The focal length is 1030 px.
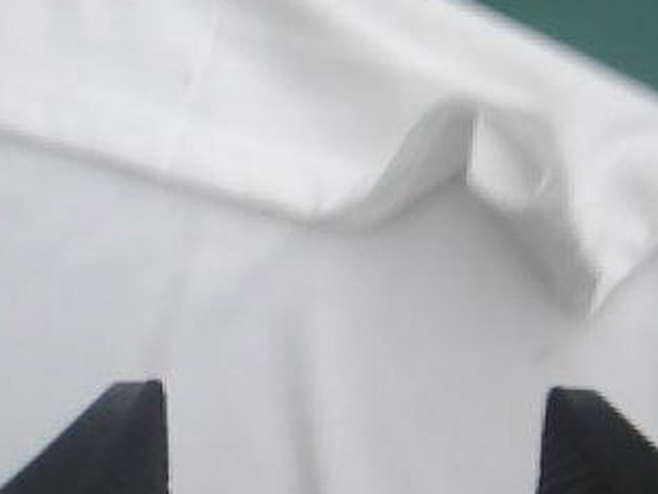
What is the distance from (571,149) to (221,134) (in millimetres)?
103

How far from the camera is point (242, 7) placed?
1.001 ft

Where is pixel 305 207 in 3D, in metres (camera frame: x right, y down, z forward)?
(-0.007, -0.012, 0.304)

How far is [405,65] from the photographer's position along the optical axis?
0.973 feet

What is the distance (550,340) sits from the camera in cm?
29.0

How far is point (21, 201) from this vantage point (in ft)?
1.064

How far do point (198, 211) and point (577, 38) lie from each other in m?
0.123

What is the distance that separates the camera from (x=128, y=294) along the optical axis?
0.315 meters

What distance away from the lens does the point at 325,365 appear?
0.306 meters

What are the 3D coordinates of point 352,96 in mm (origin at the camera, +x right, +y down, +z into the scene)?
(7, -44, 300)

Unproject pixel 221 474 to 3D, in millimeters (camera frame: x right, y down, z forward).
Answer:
(-31, 66, 308)

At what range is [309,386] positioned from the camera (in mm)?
306

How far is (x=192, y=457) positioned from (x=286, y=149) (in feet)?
0.313

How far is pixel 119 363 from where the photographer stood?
1.027 ft

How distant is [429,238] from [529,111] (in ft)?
0.152

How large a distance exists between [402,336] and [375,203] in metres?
0.039

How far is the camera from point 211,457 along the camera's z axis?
0.309m

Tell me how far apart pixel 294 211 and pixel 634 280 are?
0.098 metres
